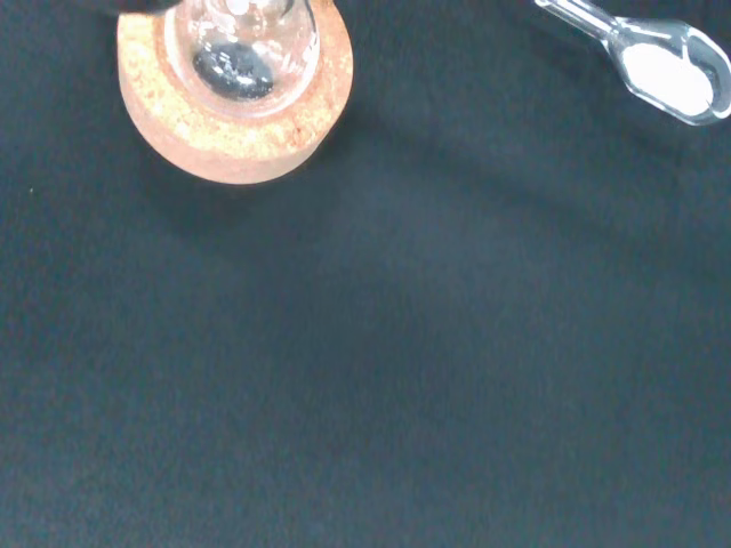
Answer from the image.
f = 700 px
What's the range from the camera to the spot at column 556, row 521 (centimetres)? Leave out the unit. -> 28.0
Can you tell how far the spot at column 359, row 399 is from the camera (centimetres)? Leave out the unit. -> 26.1
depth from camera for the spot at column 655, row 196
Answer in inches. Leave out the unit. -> 12.7
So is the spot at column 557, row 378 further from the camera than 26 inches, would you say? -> nope
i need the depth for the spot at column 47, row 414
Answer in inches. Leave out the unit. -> 8.9
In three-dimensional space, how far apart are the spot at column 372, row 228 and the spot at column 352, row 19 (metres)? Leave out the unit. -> 0.087
